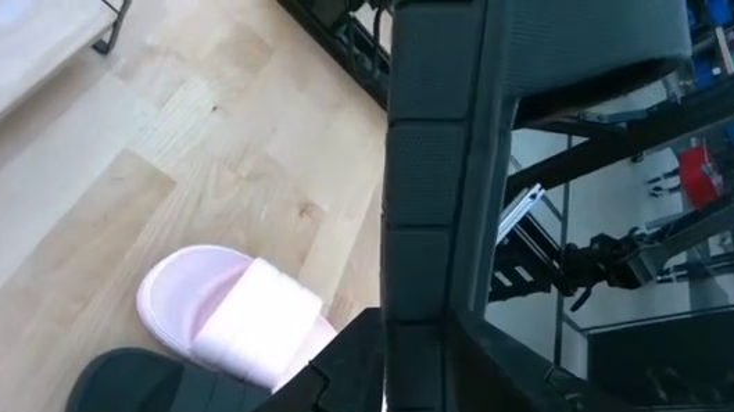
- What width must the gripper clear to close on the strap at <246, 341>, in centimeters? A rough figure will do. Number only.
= 7
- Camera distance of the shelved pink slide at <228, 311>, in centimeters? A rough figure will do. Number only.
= 34
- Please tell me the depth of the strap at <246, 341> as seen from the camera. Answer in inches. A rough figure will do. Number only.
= 13
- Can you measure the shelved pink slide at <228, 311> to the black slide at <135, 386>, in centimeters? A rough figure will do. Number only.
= 8
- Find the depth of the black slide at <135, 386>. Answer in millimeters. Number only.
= 307
